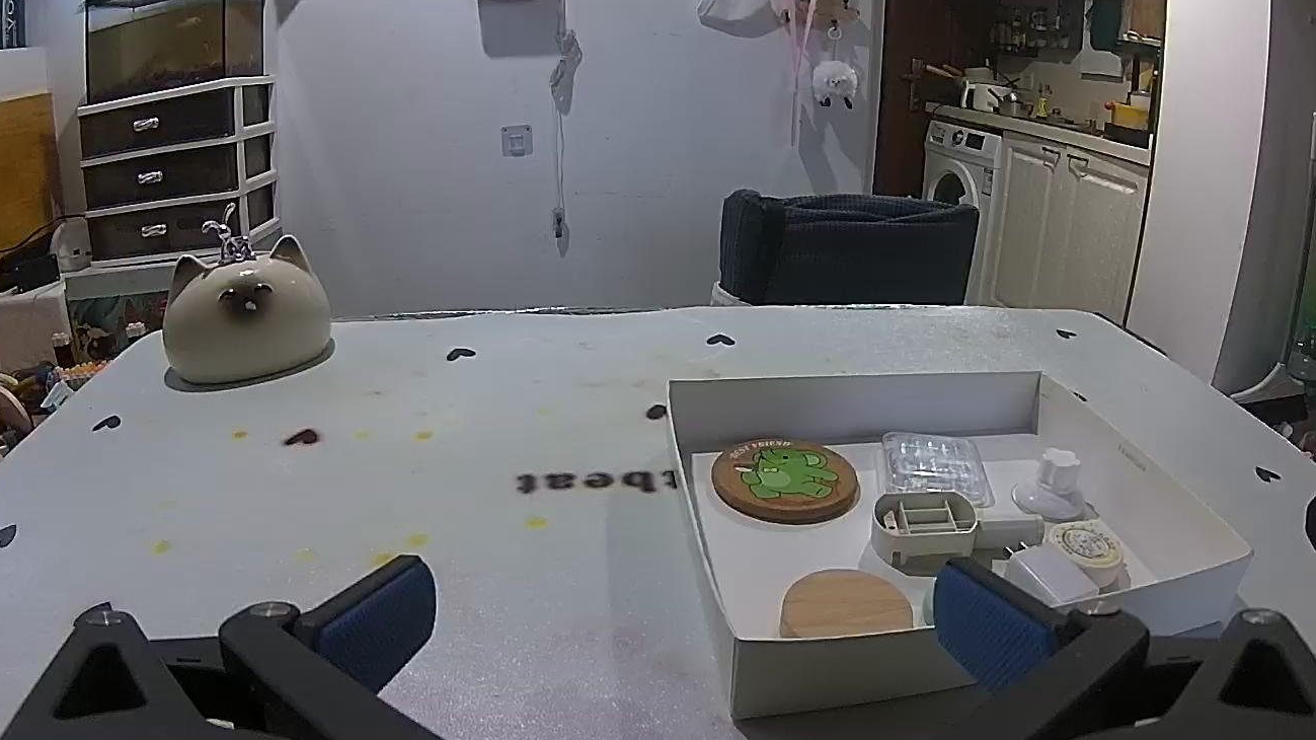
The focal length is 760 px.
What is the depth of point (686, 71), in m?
1.265
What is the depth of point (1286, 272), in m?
1.519
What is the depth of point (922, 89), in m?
3.247
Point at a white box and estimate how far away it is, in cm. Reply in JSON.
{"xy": [1183, 556], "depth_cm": 39.3}
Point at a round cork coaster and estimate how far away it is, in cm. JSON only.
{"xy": [784, 482], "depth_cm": 48.6}
